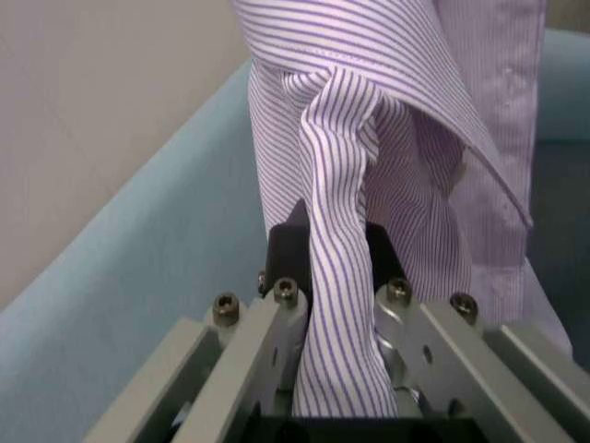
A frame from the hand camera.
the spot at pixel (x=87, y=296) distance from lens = 44.1 cm.
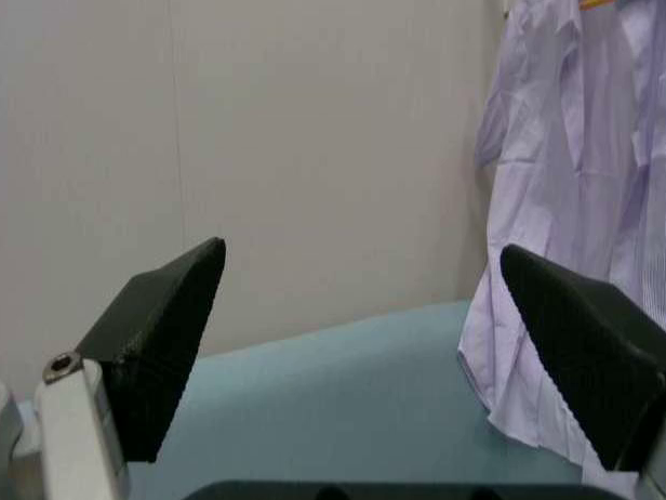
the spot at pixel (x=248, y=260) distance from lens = 66.4 cm.
